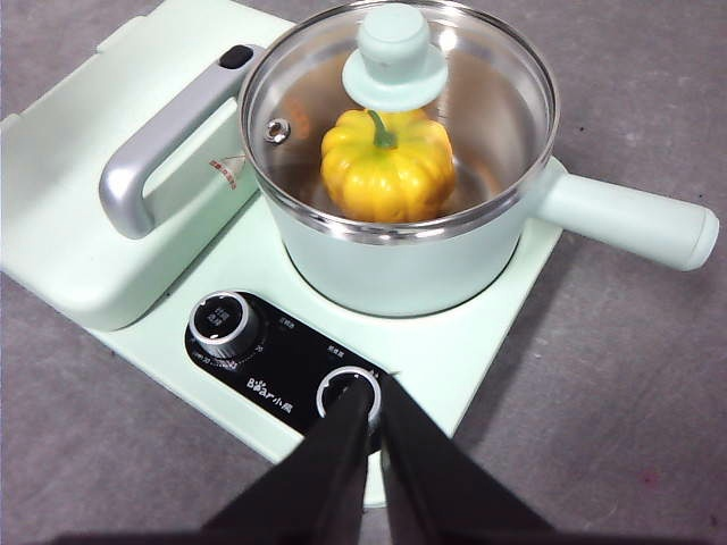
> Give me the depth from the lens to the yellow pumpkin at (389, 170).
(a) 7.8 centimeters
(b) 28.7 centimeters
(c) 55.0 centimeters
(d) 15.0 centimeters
(b) 28.7 centimeters
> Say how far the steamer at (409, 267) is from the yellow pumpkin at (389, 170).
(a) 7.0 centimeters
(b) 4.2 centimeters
(a) 7.0 centimeters
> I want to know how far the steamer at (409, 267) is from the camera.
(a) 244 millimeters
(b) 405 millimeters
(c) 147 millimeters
(a) 244 millimeters
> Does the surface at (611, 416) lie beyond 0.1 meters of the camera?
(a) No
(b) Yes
(b) Yes
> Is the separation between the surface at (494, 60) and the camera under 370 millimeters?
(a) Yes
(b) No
(a) Yes
